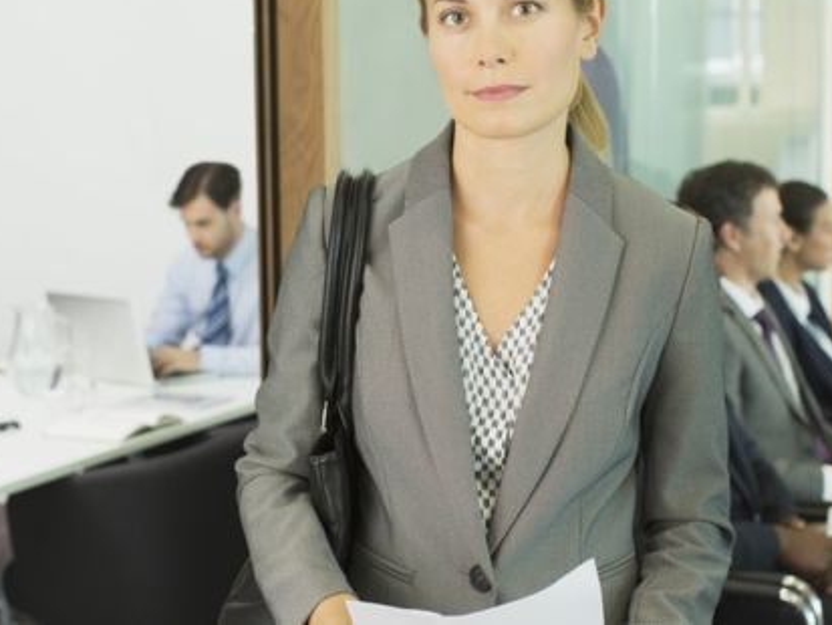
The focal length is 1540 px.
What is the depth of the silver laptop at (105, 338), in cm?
459.8
